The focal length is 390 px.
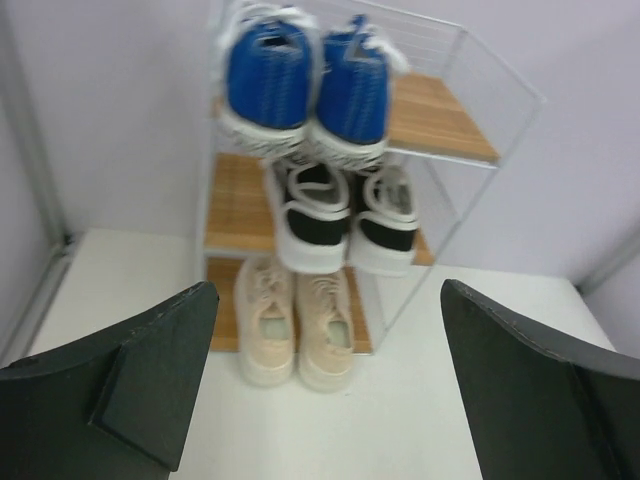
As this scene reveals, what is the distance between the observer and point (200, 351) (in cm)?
13.1

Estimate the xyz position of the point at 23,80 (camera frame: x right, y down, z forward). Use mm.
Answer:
(-413, -219, 529)

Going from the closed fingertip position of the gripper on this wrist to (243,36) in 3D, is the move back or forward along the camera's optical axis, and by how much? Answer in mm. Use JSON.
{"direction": "forward", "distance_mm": 147}

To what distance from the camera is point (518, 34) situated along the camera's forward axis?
0.544 meters

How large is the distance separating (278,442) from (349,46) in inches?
19.88

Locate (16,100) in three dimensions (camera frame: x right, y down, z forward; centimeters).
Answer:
(-42.5, -19.3, 53.3)

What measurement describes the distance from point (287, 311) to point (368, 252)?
22.5 cm

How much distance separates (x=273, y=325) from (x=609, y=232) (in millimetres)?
795

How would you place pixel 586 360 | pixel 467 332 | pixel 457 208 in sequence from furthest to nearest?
pixel 457 208 > pixel 467 332 > pixel 586 360

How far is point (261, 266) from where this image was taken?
647 mm

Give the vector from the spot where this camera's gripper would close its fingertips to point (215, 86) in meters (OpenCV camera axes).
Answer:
(-0.089, -0.143, 0.163)

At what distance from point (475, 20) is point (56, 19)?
21.35 inches

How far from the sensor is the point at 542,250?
0.901 meters

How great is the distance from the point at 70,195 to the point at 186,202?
19.5 cm

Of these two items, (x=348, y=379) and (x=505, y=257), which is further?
(x=505, y=257)

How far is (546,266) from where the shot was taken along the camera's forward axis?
3.110ft

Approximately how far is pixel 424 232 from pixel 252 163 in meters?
0.417

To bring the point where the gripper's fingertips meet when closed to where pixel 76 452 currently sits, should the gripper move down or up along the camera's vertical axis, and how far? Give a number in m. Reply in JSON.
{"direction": "down", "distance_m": 0.019}

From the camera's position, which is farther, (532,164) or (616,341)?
(616,341)

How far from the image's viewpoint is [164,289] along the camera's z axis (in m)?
0.672

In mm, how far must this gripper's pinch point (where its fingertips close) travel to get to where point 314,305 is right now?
475

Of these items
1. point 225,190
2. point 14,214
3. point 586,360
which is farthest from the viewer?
point 14,214

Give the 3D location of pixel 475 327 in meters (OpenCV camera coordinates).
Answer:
(0.044, 0.025, 0.114)

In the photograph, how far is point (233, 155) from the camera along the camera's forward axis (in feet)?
1.862

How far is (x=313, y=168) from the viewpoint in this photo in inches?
17.23

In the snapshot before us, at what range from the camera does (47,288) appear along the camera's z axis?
628mm

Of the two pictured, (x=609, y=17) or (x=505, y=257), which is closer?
(x=609, y=17)
